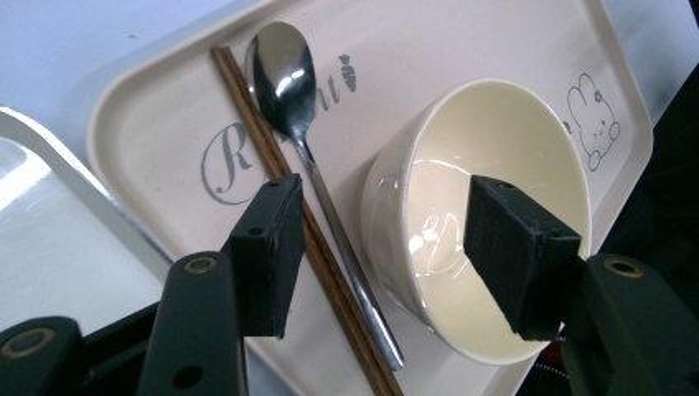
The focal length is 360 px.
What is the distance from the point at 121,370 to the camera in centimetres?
6.3

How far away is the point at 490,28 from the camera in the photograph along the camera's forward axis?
0.251 metres

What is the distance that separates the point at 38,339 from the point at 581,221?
0.690ft

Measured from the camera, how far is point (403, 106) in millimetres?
210

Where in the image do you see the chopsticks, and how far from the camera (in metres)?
(248, 106), 0.161 metres

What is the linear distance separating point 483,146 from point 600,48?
22.2cm

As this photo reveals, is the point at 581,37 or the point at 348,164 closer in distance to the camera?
the point at 348,164

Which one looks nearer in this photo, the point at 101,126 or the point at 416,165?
the point at 101,126

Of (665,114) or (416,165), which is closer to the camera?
(416,165)

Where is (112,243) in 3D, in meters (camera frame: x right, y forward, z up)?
(-0.093, 0.139, -0.018)

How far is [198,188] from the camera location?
15.4 centimetres

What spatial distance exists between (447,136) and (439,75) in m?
0.052

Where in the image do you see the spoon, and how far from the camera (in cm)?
(284, 70), 15.9 cm

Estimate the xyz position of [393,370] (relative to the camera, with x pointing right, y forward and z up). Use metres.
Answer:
(0.024, 0.195, -0.094)

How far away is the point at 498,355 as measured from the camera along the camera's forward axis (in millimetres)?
148

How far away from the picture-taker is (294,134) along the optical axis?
0.172 meters

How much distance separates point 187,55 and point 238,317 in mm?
131

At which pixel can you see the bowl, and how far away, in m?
(485, 141), 0.194 m

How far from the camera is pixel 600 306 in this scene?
62mm

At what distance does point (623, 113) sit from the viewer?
1.094 feet
